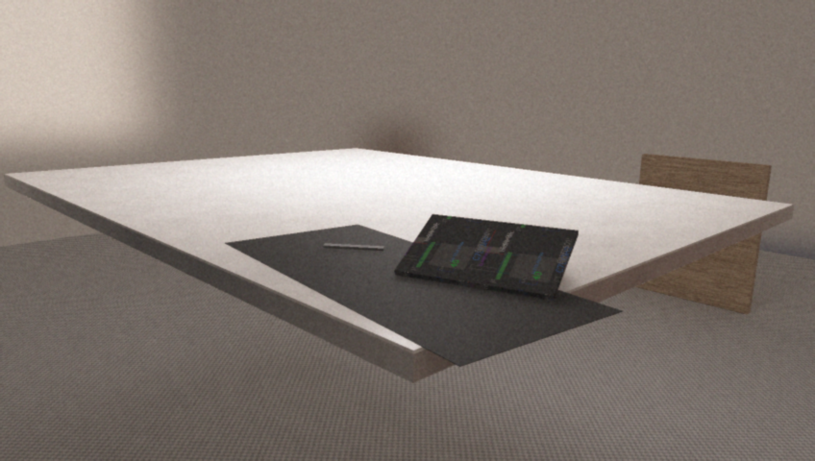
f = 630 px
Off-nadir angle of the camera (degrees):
77 degrees
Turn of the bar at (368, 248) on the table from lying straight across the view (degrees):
8 degrees
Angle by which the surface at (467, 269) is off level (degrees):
25 degrees
